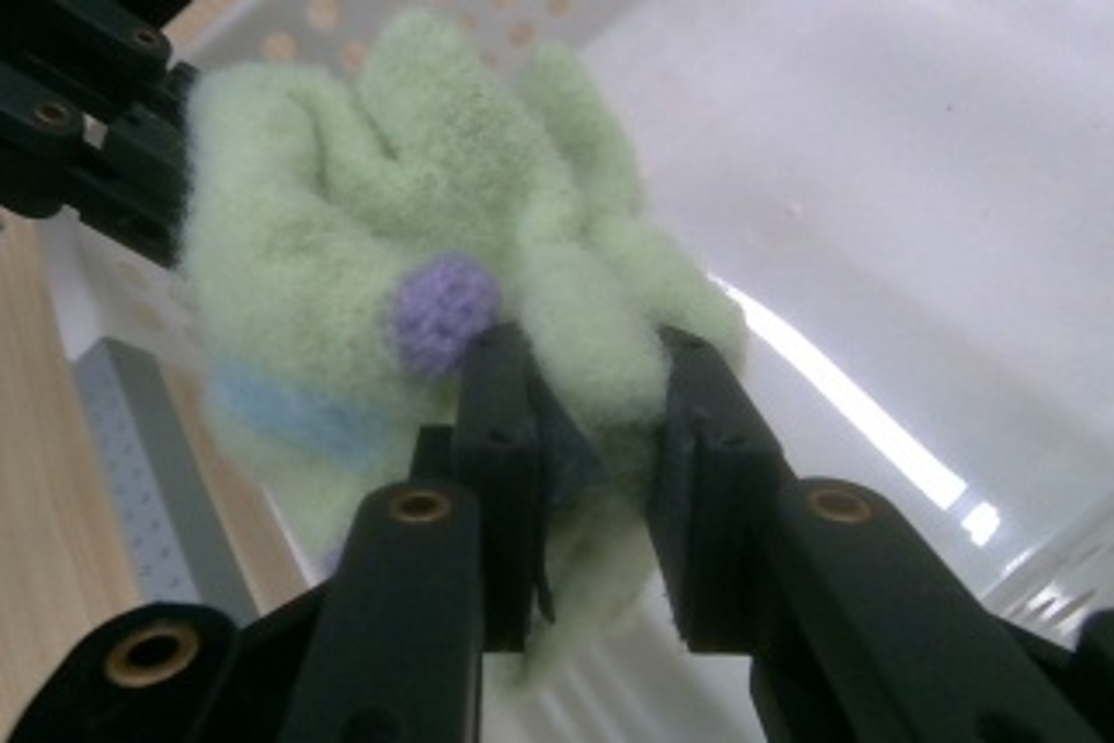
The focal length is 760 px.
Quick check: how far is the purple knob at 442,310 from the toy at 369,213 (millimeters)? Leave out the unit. 23
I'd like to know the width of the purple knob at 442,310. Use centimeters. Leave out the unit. 1.6
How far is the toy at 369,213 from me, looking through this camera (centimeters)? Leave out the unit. 10.8
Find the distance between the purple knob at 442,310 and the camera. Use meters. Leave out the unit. 0.094
